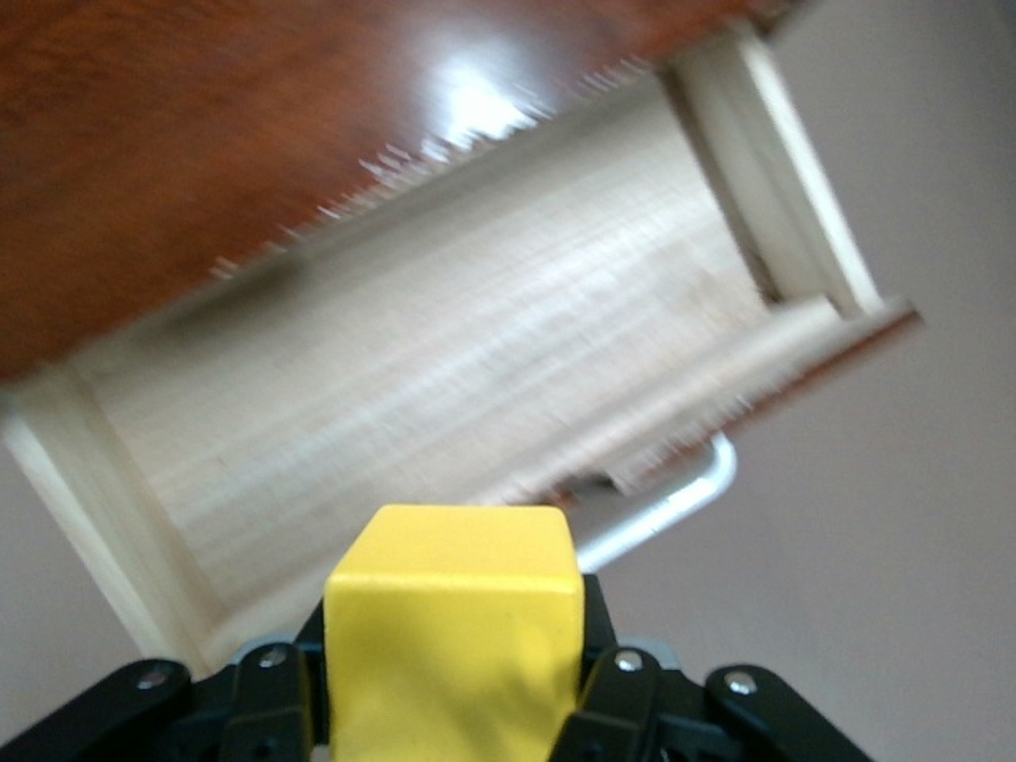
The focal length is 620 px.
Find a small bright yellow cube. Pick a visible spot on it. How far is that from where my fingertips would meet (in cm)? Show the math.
Where the fingertips would meet: at (471, 607), depth: about 16.4 cm
Small bright yellow cube: at (453, 604), depth: about 12.3 cm
Forward = object depth - fingertip depth = 12.3 - 16.4 = -4.1 cm
Right of the fingertips: about -0.1 cm
Down from the fingertips: about -1.5 cm
Total distance = sqrt(forward^2 + right^2 + down^2) = sqrt((-4.1)^2 + (-0.1)^2 + (-1.5)^2) = 4.4 cm
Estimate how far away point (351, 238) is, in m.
0.280
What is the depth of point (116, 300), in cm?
18.7
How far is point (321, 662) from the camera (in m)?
0.125
